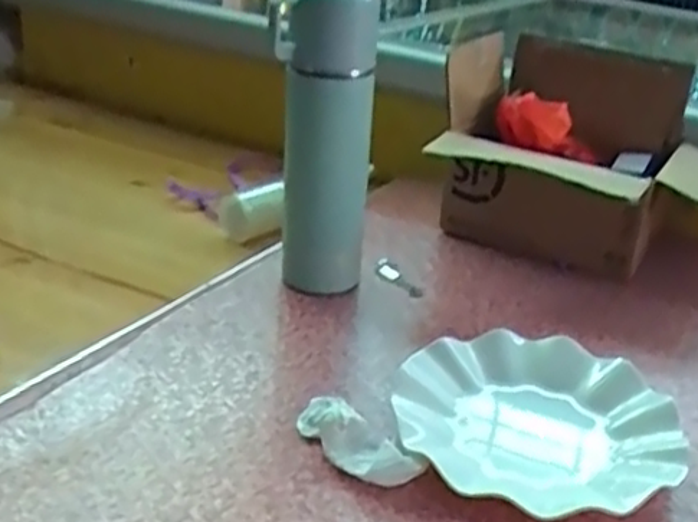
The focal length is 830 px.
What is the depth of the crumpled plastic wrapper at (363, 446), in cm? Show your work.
Endpoints: (305, 407), (409, 481)
Actual size ≈ 7.8 cm
Size in pixels = √((409 − 305)² + (481 − 407)²) = 128 px
Depth = focal length × actual size / size in pixels = 830 × 7.8 / 128 = 50.6 cm
